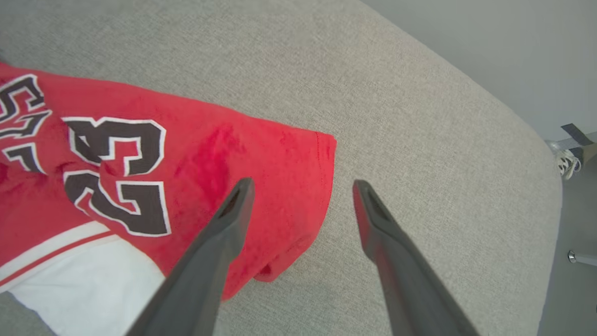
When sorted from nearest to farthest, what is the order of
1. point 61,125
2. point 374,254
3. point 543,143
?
1. point 374,254
2. point 61,125
3. point 543,143

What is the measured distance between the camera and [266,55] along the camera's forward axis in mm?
237

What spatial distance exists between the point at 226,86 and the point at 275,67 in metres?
0.052

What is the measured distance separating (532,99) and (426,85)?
12.95 inches

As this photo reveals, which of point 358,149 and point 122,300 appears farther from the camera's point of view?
point 358,149

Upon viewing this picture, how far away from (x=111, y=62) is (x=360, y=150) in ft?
0.766

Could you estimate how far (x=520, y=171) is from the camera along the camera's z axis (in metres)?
0.302

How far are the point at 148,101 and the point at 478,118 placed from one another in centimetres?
35.0

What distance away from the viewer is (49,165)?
155 mm

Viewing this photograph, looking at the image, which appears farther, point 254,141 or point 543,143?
point 543,143

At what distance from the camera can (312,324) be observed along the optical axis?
20.8cm

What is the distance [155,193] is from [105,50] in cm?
14.1

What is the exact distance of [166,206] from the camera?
0.165 meters

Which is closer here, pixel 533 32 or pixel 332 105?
pixel 332 105

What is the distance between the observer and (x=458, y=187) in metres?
0.267

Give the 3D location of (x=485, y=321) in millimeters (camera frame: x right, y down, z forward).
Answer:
(190, 156, 250)

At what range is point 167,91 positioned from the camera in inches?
8.13

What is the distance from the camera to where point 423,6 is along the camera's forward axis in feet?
1.388

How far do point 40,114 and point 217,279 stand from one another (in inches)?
7.50

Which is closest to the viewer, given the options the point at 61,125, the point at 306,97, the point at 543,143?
the point at 61,125

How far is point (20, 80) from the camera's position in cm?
15.3

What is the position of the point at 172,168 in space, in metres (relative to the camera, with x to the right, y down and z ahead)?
(-0.085, 0.000, 0.165)

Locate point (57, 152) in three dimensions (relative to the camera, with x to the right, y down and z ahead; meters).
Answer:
(-0.161, -0.010, 0.157)
